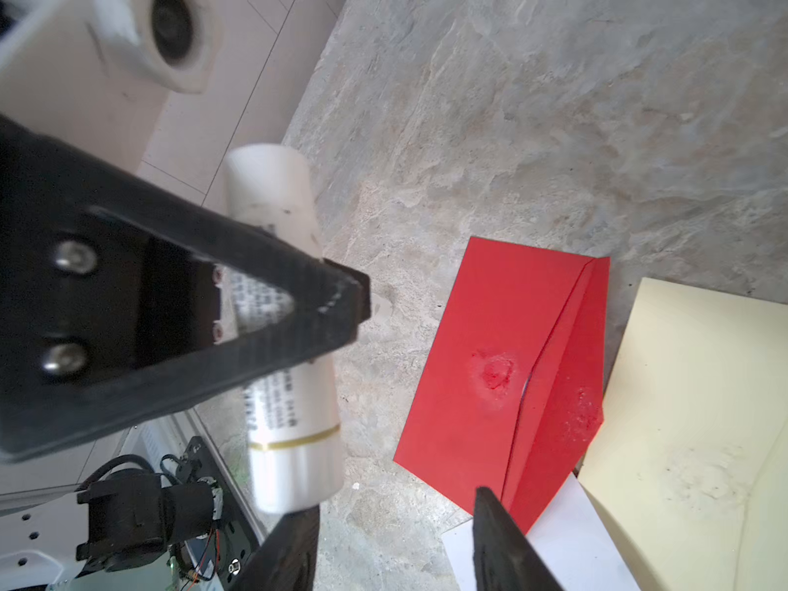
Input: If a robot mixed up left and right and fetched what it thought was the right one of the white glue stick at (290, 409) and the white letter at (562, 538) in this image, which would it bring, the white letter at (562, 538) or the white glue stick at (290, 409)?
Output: The white glue stick
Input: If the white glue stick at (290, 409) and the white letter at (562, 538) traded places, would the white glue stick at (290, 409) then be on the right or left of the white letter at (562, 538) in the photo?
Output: Right
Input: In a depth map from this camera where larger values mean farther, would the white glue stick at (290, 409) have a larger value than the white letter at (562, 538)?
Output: No
